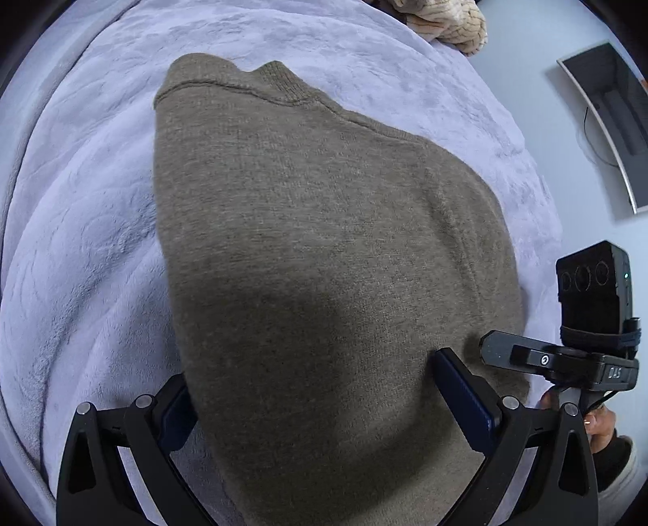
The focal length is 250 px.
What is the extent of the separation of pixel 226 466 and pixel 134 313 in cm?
7.2

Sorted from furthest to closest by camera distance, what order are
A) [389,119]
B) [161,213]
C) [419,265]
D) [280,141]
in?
[389,119]
[419,265]
[280,141]
[161,213]

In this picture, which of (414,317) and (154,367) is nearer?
(154,367)

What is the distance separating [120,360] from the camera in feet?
0.252

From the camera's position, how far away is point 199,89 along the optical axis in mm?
79

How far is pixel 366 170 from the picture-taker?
4.79 inches

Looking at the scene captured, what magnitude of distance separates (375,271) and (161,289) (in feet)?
0.308

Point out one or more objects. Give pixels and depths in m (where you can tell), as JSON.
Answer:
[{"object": "olive-brown knitted sweater", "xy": [324, 242], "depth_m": 0.097}, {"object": "lavender plush blanket", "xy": [81, 242]}, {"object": "dark screen", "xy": [608, 121]}]

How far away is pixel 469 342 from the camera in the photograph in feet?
0.432

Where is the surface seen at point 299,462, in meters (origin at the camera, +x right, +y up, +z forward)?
(-0.010, -0.070, 0.074)

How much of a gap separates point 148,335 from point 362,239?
104 millimetres

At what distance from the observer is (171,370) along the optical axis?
0.087m

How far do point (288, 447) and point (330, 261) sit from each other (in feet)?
0.239

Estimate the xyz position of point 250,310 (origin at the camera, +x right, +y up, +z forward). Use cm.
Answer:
(-2.4, -1.1, 7.7)

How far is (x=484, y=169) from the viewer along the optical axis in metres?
0.218

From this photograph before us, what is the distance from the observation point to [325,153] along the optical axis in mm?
112

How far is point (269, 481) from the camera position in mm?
67

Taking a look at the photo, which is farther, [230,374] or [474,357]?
[474,357]
